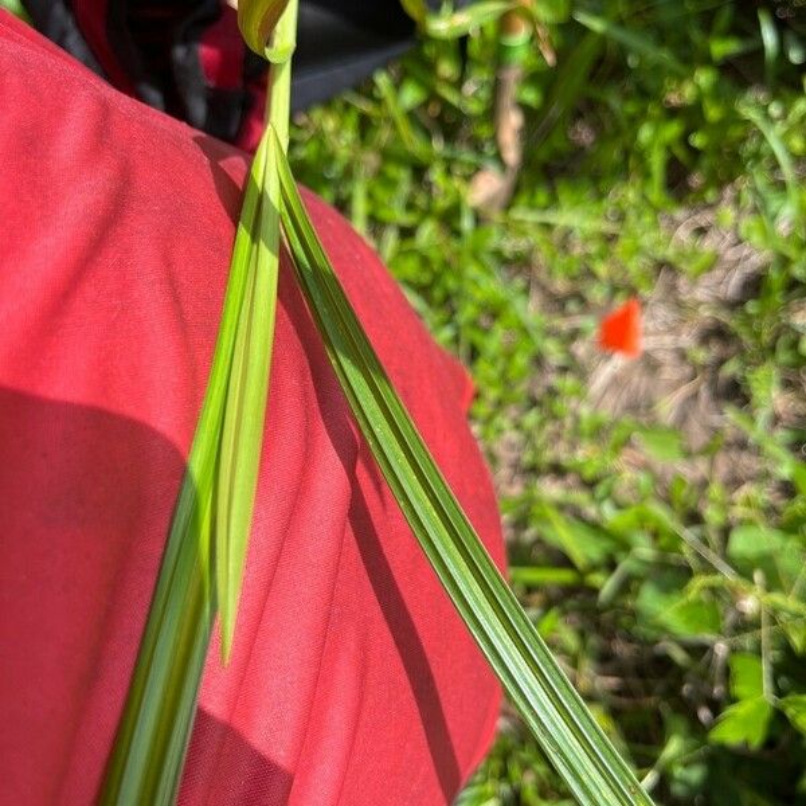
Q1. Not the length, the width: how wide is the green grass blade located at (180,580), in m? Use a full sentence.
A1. For the green grass blade located at (180,580), the width is 0.015 m.

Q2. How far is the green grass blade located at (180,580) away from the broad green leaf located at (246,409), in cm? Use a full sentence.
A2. Measured point to point, the green grass blade located at (180,580) and the broad green leaf located at (246,409) are 5.1 cm apart.

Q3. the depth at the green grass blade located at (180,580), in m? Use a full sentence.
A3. Measured from the camera, the green grass blade located at (180,580) is 0.345 m away.

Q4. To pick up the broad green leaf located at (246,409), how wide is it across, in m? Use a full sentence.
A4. The real width of the broad green leaf located at (246,409) is roughly 0.010 m.

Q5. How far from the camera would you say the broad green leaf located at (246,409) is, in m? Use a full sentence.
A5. Along the camera's viewing axis, the broad green leaf located at (246,409) is 0.364 m out.

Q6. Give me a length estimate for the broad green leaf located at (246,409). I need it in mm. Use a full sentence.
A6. At its longest, the broad green leaf located at (246,409) measures roughly 144 mm.

